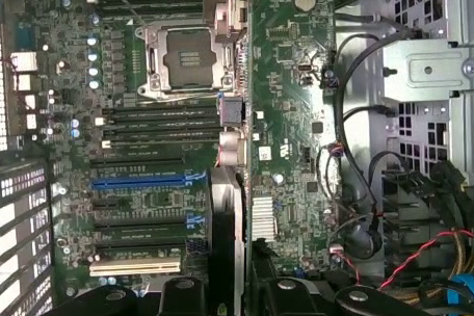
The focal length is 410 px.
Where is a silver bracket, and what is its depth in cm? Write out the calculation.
Location: (424, 69)
Edges: (437, 40), (437, 100)
Apparent span = 100 − 40 = 60 px
True span ≈ 4.8 cm
Depth = focal length × true span / apparent span = 410 × 4.8 / 60 = 32.8 cm
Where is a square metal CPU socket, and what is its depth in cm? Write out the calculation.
Location: (188, 63)
Edges: (184, 20), (186, 94)
Apparent span = √((186 − 184)² + (94 − 20)²) = 74 px
True span ≈ 7.2 cm
Depth = focal length × true span / apparent span = 410 × 7.2 / 74 = 39.9 cm
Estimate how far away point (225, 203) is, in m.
0.14
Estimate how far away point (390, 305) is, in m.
0.10
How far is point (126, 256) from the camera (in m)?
0.40
